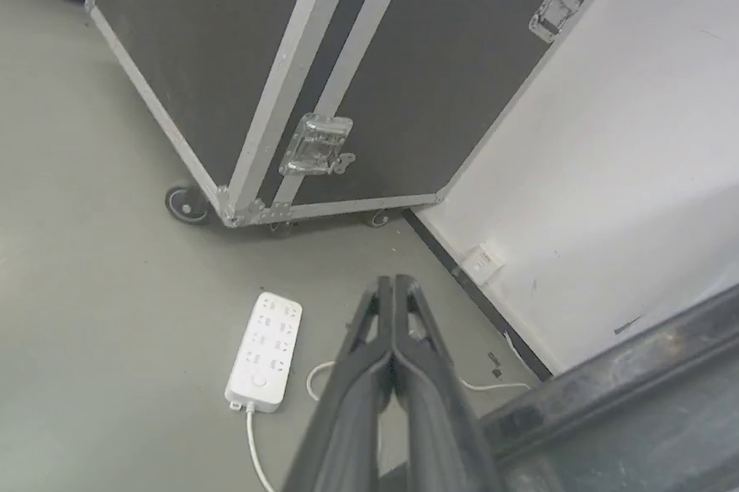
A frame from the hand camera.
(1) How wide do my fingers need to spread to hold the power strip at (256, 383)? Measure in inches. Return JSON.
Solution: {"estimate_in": 3.8}
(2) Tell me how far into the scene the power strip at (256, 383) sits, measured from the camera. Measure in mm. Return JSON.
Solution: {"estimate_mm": 720}
